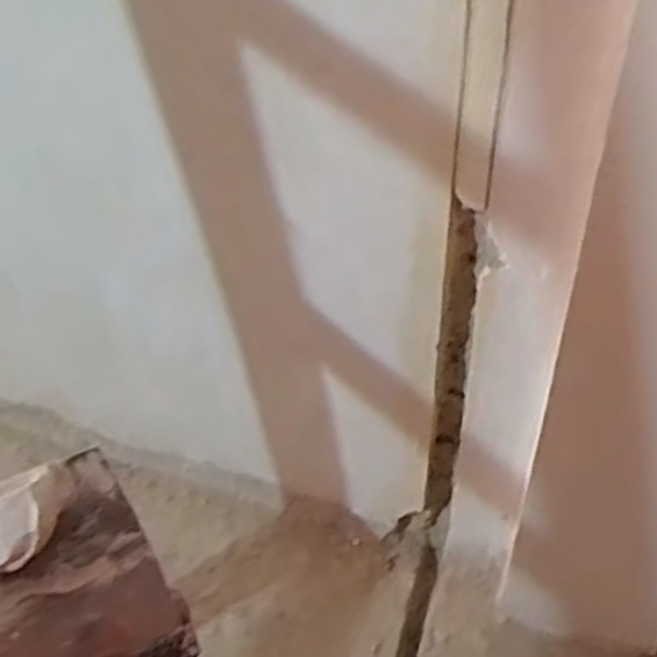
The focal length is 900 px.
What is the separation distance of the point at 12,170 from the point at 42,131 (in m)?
0.056

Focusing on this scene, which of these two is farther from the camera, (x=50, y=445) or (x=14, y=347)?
(x=50, y=445)

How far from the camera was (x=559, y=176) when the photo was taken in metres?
0.689

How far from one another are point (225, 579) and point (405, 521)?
0.250 m

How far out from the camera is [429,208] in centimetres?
76.7

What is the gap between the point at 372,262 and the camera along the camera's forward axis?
2.759 ft

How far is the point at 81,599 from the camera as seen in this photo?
39.1cm

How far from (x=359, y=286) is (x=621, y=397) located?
0.885 ft

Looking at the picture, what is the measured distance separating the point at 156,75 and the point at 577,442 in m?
0.488

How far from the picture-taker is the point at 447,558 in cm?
108.0

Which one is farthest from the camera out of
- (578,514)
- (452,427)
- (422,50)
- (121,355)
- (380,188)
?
(121,355)

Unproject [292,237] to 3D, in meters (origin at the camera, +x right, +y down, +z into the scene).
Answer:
(-0.033, -0.086, 0.862)

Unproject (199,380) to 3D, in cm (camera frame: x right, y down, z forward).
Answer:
(-15.5, 6.4, 111.3)

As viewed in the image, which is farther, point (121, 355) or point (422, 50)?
point (121, 355)

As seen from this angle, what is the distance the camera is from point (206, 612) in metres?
1.137

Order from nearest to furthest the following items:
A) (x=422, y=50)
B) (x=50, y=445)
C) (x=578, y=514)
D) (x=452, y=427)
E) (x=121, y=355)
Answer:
1. (x=422, y=50)
2. (x=578, y=514)
3. (x=452, y=427)
4. (x=121, y=355)
5. (x=50, y=445)

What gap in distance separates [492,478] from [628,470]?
197 millimetres

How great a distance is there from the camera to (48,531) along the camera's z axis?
36.6cm

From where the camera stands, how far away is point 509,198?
72.0 centimetres

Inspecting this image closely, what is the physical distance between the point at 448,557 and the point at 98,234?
0.551 m

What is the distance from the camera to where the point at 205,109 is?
2.588 feet

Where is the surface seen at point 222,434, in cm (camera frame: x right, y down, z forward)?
(-13.2, 13.4, 115.4)

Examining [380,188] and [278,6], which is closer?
[278,6]
